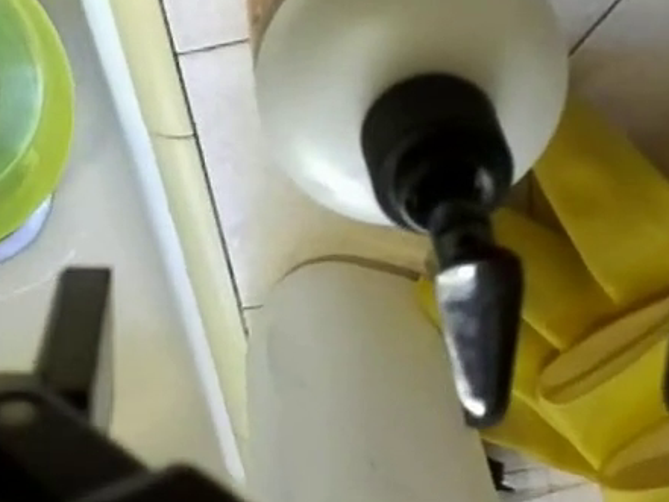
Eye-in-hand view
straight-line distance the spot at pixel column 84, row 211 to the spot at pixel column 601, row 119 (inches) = 12
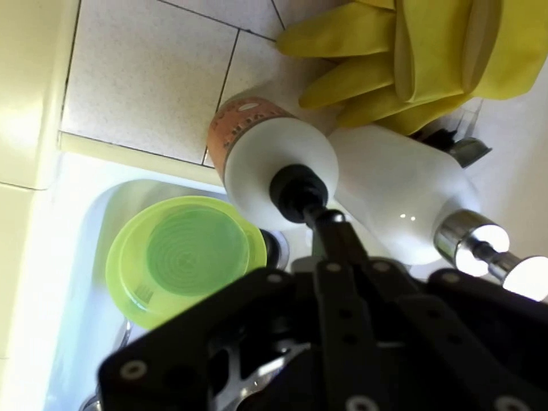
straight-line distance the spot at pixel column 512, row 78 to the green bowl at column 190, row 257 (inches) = 15
